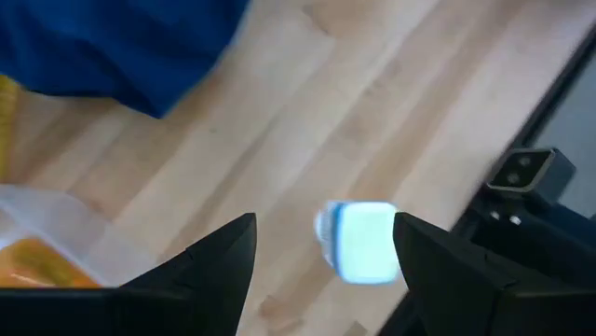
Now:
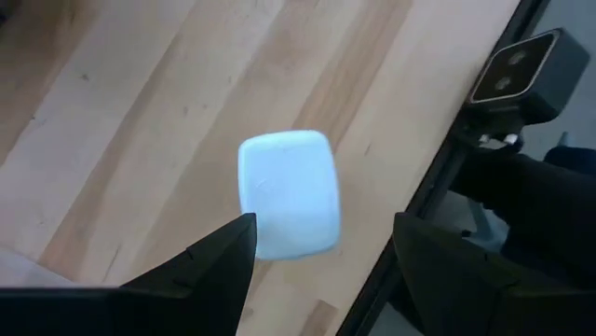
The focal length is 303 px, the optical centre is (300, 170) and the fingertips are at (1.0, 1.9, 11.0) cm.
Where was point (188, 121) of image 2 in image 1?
[279, 173]
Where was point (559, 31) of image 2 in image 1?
[555, 150]
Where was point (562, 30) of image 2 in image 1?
[558, 150]
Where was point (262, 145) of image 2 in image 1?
[354, 212]
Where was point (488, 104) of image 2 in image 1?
[500, 191]
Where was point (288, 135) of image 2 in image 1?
[368, 207]
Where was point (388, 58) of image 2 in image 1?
[430, 144]
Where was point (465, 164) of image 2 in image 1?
[478, 232]
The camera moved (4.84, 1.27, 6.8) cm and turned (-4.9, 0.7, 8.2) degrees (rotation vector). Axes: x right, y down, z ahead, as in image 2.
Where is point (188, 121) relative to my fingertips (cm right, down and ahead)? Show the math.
Match in image 1: (279, 173)
Lens distortion: small
Corrected for the turn = (279, 173) rotated by (4.9, -0.7, -8.2) degrees = (274, 150)
Shift in x = 274 − 188 = 86 px
Pixels from centre = 274 − 300 = -26 px
Depth = (focal length × move right − pixels from centre × move ahead) ÷ shift = (303 × 4.84 − (-26) × 6.8) ÷ 86 = (1466.52 − (-176.8)) ÷ 86 = 1643.32 ÷ 86 = 19.1 cm
Right of the camera = (x − centre x) × depth ÷ focal length = (188 − 300) × 19.1 ÷ 303 = -7.1 cm
Down from the camera = (y − centre y) × depth ÷ focal length = (121 − 170) × 19.1 ÷ 303 = -3.1 cm
From the fingertips = (right, down, depth) − fingertips = (-7.1, -3.1, 19.1) − (1.0, 1.9, 11.0) = (-8.1, -5.0, 8.1) cm
Between the fingers? no
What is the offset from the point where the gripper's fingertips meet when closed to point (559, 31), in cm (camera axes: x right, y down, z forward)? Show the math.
Match in image 1: (555, 150)
Lens distortion: small
Corrected for the turn = (555, 150) rotated by (4.9, -0.7, -8.2) degrees = (545, 88)
Shift in y = 88 − 31 = 57 px
Pixels from centre = 88 − 170 = -82 px
Depth = (focal length × move down − pixels from centre × move ahead) ÷ shift = (303 × 1.27 − (-82) × 6.8) ÷ 57 = (384.81 − (-557.6)) ÷ 57 = 942.41 ÷ 57 = 16.5 cm
Right of the camera ≈ 14.3 cm
Down from the camera ≈ -7.7 cm
From the fingertips = (right, down, depth) − fingertips = (14.3, -7.7, 16.5) − (1.0, 1.9, 11.0) = (13.3, -9.6, 5.5) cm
Between the fingers? no
